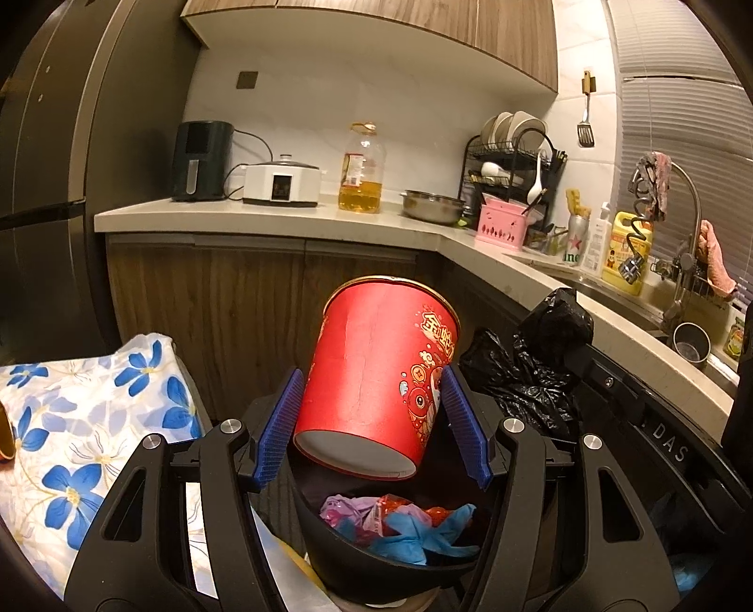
1. How wide do my fingers need to spread to hold the red paper cup at (388, 336) in centimetres?
5.4 cm.
